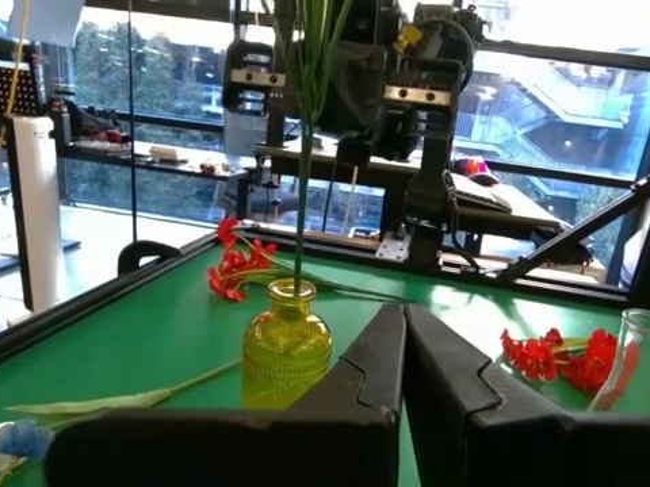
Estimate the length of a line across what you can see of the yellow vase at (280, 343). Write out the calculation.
Physical span ≈ 6.3 cm
Endpoints: (244, 343), (331, 345)
Span in the image = sqrt((331 - 244)^2 + (345 - 343)^2) = 87 px
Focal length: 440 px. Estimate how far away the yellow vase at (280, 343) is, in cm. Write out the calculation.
Depth = focal length * physical span / span in the image = 440 * 6.3 / 87 = 31.9 cm
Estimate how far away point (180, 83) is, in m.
3.44
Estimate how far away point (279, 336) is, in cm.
30.9
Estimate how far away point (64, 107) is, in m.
2.14
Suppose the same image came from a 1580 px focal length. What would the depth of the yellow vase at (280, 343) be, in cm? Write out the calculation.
Depth = focal length * physical span / span in the image = 1580 * 6.3 / 87 = 114.4 cm
